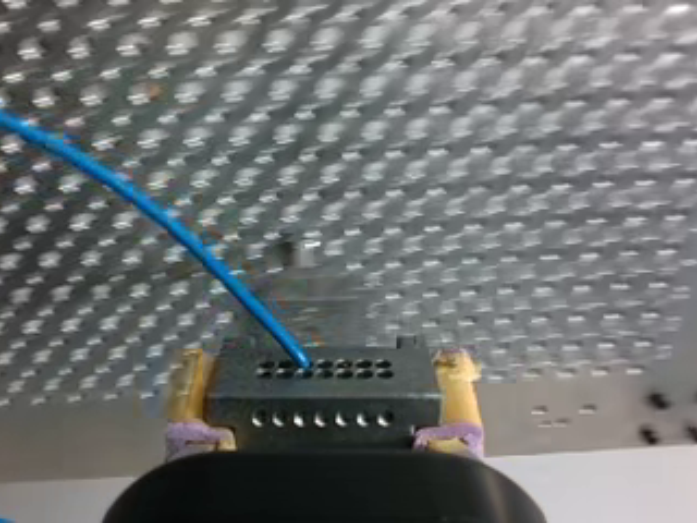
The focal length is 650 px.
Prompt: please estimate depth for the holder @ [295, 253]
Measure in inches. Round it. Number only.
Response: 13

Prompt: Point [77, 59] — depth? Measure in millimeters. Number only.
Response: 272

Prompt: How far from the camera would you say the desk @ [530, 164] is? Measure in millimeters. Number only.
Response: 324

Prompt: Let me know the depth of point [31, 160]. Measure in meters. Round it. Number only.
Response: 0.29

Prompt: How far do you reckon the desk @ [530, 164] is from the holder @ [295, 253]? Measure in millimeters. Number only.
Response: 122

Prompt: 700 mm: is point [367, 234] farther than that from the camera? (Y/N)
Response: N

